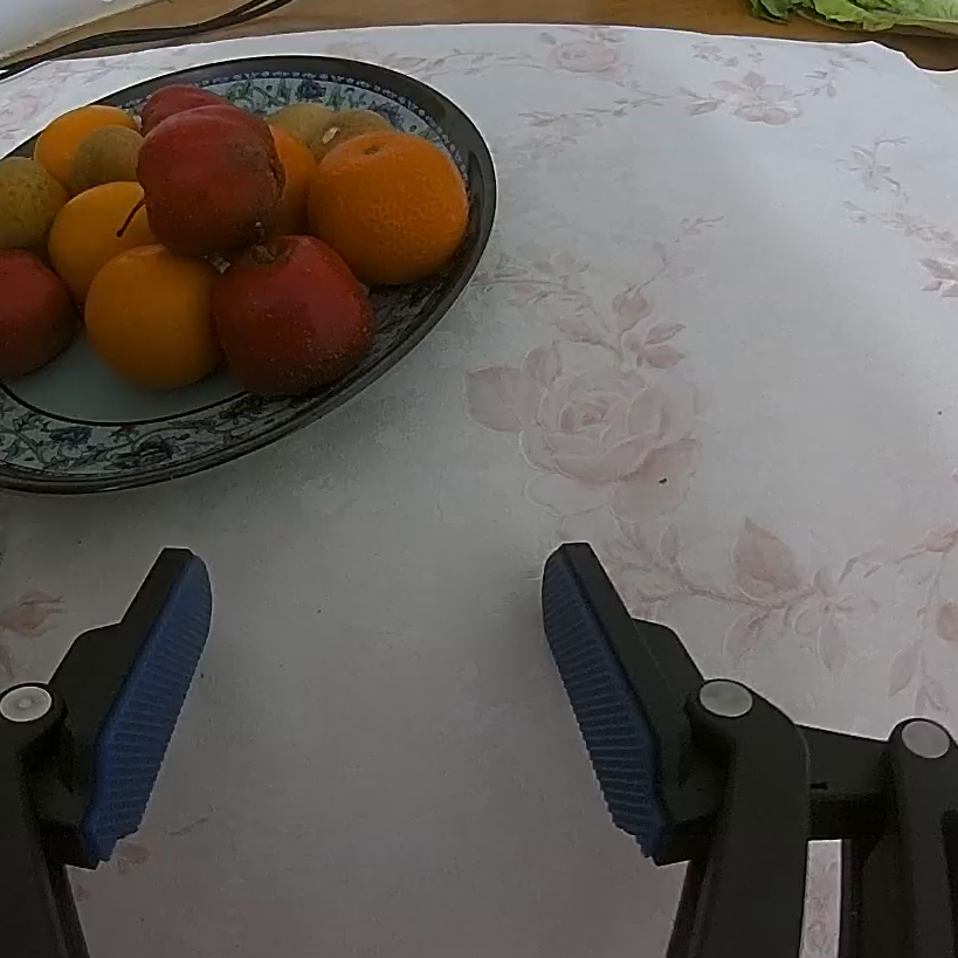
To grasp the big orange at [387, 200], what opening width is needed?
About 3.4 cm.
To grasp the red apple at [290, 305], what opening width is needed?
About 3.0 cm.
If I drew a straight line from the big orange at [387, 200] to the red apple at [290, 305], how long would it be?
About 3.2 cm.
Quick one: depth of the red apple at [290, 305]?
About 13.5 cm.
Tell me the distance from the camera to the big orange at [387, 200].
About 14.7 cm.
